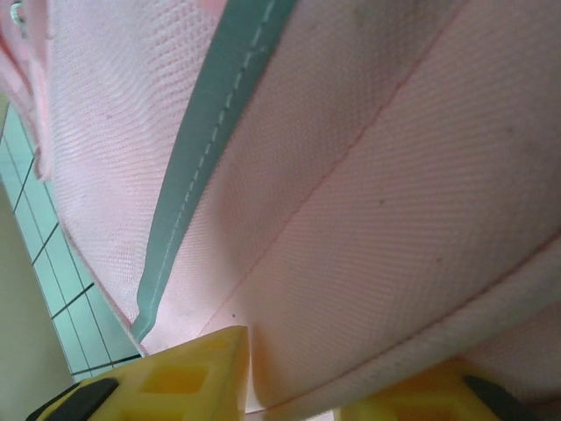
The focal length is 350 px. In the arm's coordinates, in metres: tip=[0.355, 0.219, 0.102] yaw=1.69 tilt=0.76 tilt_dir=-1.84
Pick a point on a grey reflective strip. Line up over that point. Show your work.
Grey reflective strip: pixel (250, 26)
Where the gripper would land: (287, 342)
Gap right in the picture ≈ -0.005 m
Gap up in the picture ≈ 0.078 m
Picture right, in the arm's axes = (cos(yaw), sin(yaw)) = (cos(1.69), sin(1.69)) = (-0.119, 0.993)
Picture up, in the arm's axes = (-sin(yaw), cos(yaw)) = (-0.993, -0.119)
Move = gap right × picture right + gap up × picture up = -0.005 × (-0.119, 0.993) + 0.078 × (-0.993, -0.119) = (-0.077, -0.014) m
New position = tip + move = (0.355, 0.219) + (-0.077, -0.014) = (0.278, 0.205) m
Distance to move = √((-0.077)² + (-0.014)²) = 0.078 m
Lined up to begin with (within 0.02 m)? 0.078 ≥ 0.02, so no
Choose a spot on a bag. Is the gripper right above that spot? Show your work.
Bag: pixel (363, 162)
Where the gripper would land: (287, 342)
Gap right in the picture ≈ 0.022 m
Gap up in the picture ≈ 0.048 m
Picture right, in the arm's axes = (cos(yaw), sin(yaw)) = (cos(1.69), sin(1.69)) = (-0.119, 0.993)
Picture up, in the arm's axes = (-sin(yaw), cos(yaw)) = (-0.993, -0.119)
Move = gap right × picture right + gap up × picture up = 0.022 × (-0.119, 0.993) + 0.048 × (-0.993, -0.119) = (-0.050, 0.016) m
New position = tip + move = (0.355, 0.219) + (-0.050, 0.016) = (0.305, 0.235) m
Distance to move = √((-0.050)² + 0.016²) = 0.052 m
Lined up (within 0.02 m)? 0.052 ≥ 0.02, so no
